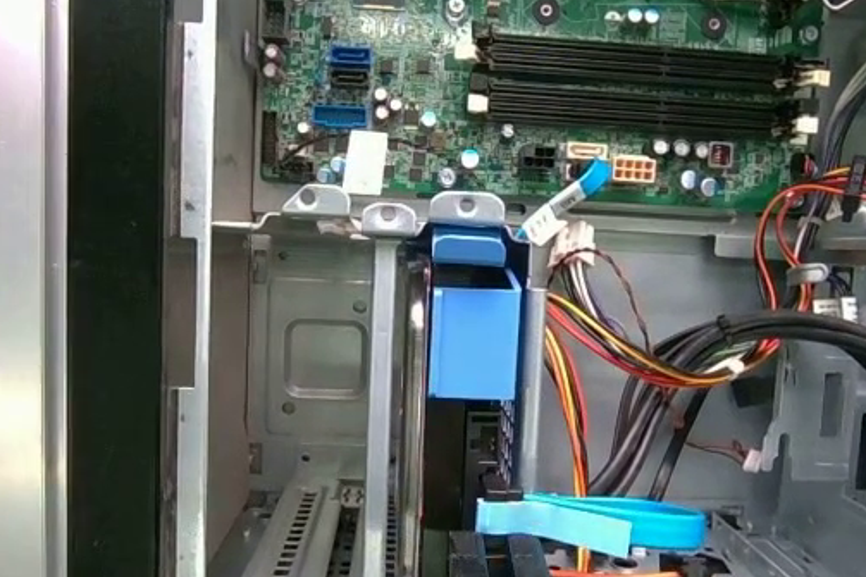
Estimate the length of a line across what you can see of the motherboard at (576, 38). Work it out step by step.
Real size ≈ 24.3 cm
Endpoints: (260, 24), (819, 49)
Size in the image = √((819 − 260)² + (49 − 24)²) = 560 px
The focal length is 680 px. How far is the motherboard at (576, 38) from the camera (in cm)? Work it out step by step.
Distance = focal length × real size / size in the image = 680 × 24.3 / 560 = 29.5 cm
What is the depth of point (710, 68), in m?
0.29
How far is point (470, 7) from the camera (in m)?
0.29
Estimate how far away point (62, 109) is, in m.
0.30
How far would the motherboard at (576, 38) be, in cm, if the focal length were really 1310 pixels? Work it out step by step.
Distance = focal length × real size / size in the image = 1310 × 24.3 / 560 = 56.8 cm
